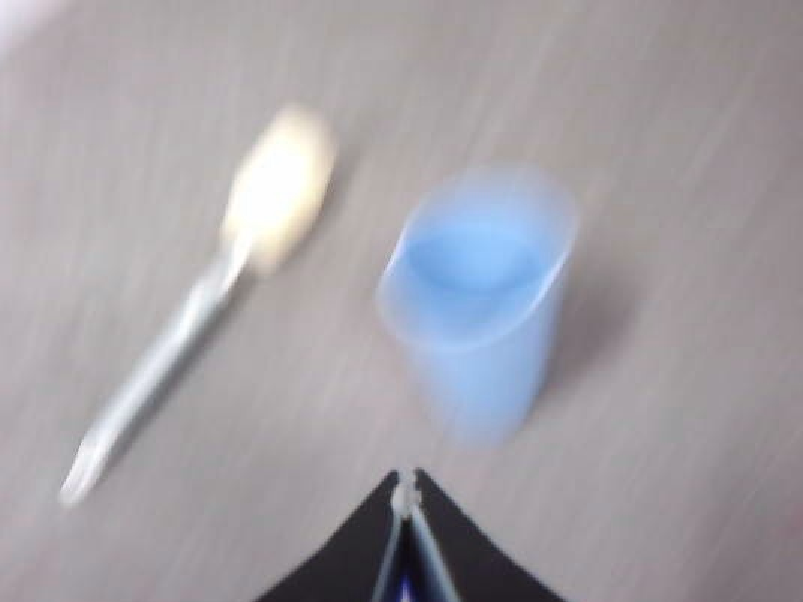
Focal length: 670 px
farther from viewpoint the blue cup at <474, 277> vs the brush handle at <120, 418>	The brush handle.
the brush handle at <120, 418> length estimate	8.4in.
